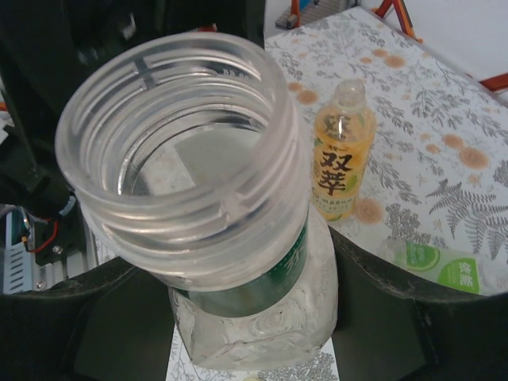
Q1. Which of the two, the amber-yellow bottle or the small whitish round plastic cap at 350,91, is longer in real life?
A1. The amber-yellow bottle.

Q2. What displacement of the small whitish round plastic cap at 350,91, in camera-frame left/right, up/down and forward/back, would make it coincide with the amber-yellow bottle at 344,125?
A2. Left: 0.2 cm; down: 2.9 cm; forward: 1.1 cm.

